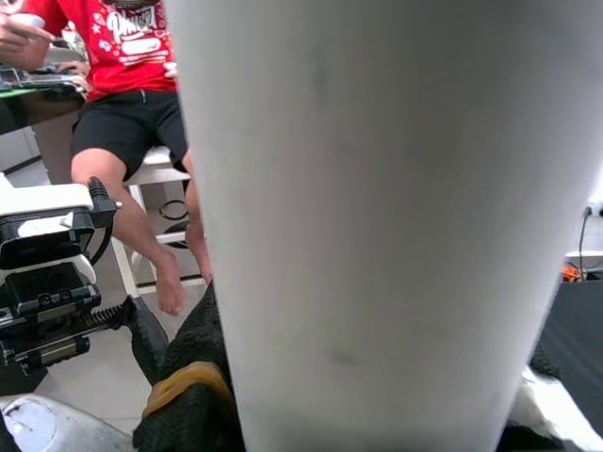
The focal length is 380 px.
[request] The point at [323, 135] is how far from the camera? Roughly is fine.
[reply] 5 centimeters.
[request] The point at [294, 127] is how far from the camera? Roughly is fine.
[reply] 5 centimeters.
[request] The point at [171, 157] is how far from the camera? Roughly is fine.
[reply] 98 centimeters.
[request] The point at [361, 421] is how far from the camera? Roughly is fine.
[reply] 6 centimeters.
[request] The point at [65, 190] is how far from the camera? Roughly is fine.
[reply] 21 centimeters.
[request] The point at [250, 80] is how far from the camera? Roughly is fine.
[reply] 5 centimeters.
